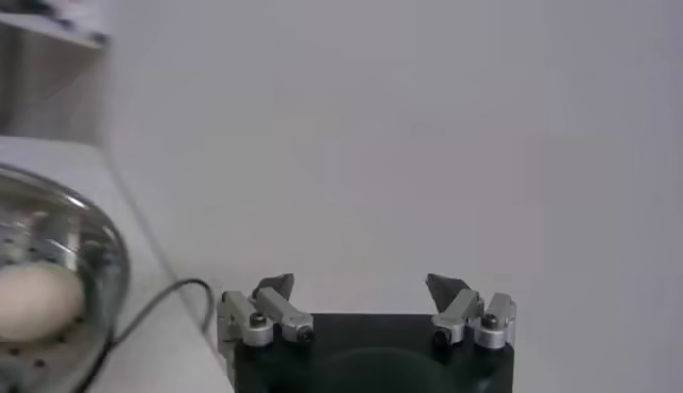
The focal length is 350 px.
### Distance of point (313, 113) from the lens?
About 42.7 cm.

### Distance of point (231, 152) from the lens?
About 53.4 cm.

### Distance of point (331, 358) from the lens?
About 13.3 cm.

